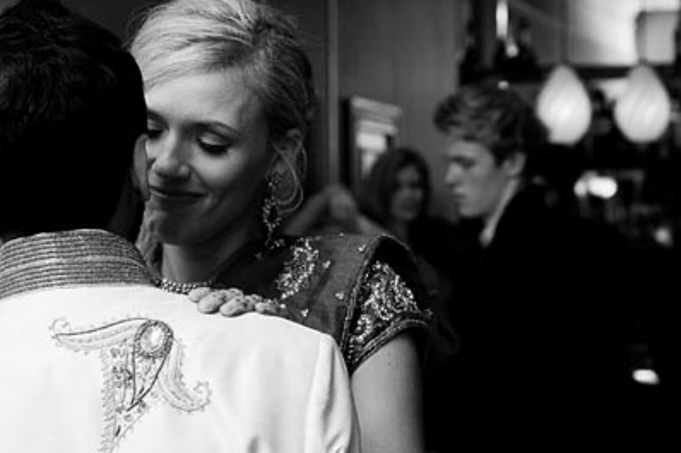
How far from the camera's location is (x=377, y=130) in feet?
30.3

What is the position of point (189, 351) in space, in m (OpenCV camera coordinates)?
(-0.11, 0.09, 1.22)

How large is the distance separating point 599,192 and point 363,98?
144cm

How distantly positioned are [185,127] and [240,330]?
0.51 metres

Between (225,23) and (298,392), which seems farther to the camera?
(225,23)

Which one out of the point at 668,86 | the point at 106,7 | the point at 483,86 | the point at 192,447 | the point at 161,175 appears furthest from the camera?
the point at 668,86

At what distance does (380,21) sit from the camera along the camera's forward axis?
9.25 meters

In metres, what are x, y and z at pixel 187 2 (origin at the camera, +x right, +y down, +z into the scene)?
(-0.17, -0.24, 1.80)

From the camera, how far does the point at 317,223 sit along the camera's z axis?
6487mm

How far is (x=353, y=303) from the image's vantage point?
1.69 meters

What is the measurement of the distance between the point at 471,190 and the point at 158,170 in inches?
97.8

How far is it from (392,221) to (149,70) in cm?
505

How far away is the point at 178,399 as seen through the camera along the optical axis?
1205 millimetres

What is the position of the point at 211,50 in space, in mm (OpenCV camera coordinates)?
(-135, -184, 1724)

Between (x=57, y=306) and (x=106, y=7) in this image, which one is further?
(x=106, y=7)

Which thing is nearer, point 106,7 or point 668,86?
point 106,7

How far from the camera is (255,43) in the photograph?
176 cm

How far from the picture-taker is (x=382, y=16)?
30.4 ft

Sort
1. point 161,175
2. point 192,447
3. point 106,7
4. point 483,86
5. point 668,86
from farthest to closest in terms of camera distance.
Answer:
point 668,86 → point 106,7 → point 483,86 → point 161,175 → point 192,447

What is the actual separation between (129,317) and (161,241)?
589 millimetres

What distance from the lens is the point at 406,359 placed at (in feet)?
5.48

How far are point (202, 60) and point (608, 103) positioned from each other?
714 cm

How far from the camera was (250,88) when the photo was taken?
1.74 meters
